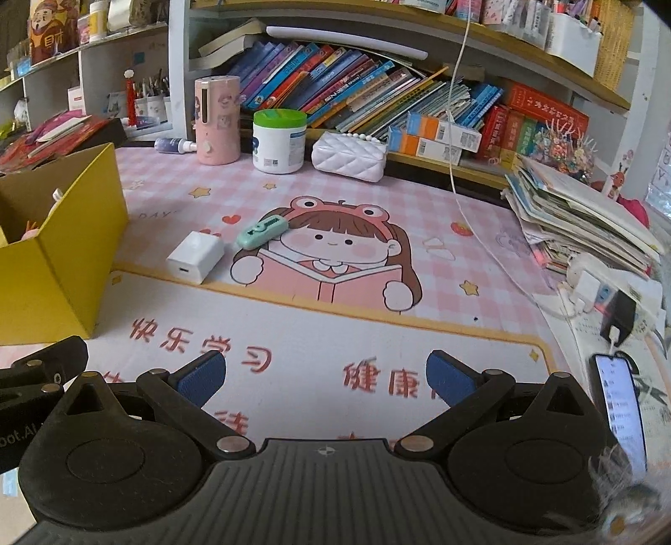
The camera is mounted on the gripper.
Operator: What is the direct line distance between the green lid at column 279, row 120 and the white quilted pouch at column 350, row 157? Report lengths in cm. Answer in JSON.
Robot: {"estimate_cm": 13.2}
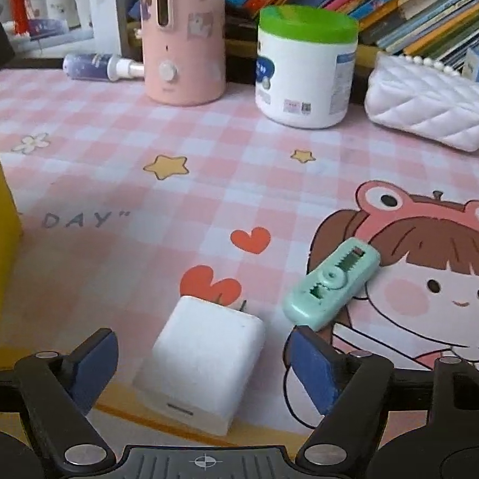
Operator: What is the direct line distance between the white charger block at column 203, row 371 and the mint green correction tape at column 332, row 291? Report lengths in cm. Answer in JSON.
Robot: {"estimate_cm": 8.4}
